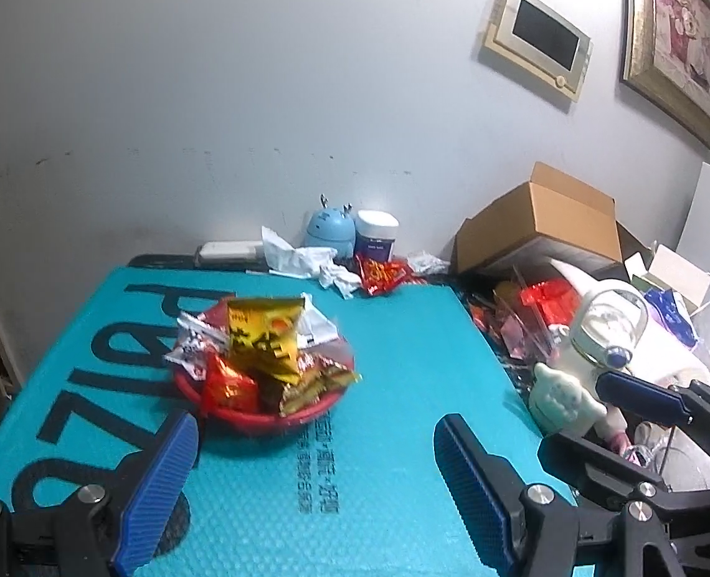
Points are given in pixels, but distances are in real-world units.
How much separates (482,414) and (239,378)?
0.28m

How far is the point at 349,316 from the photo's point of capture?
550mm

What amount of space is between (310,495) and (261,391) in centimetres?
10.1

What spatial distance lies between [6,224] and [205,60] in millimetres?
539

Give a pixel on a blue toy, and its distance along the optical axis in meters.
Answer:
[330, 227], 0.622 meters

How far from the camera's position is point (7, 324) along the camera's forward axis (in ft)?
2.13

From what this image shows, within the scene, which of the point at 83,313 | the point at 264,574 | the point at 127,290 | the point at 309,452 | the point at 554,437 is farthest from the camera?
the point at 127,290

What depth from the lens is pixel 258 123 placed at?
583 mm

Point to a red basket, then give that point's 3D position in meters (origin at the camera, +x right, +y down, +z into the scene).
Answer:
(252, 425), at (-0.082, 0.111, 0.290)

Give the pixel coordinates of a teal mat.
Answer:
[314, 567]

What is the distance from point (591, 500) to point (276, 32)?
66.9 cm

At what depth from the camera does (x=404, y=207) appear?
2.301ft

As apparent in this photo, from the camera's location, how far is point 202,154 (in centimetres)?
58.8

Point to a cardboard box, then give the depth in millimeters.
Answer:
(539,224), 519 millimeters

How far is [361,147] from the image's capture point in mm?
635

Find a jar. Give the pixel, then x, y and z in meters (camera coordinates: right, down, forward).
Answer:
(377, 233), at (0.038, -0.092, 0.646)

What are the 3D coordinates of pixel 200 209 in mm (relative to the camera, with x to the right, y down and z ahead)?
(-273, -146, 634)

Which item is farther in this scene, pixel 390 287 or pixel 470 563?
pixel 390 287

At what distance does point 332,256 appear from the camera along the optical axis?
625 millimetres

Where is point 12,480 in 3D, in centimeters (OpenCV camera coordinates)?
(-30.2, 16.8, 20.3)

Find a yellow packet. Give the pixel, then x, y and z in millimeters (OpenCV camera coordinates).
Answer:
[266, 343], at (-70, 43, 294)

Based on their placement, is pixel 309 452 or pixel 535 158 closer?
pixel 309 452

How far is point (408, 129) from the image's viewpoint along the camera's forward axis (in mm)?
631
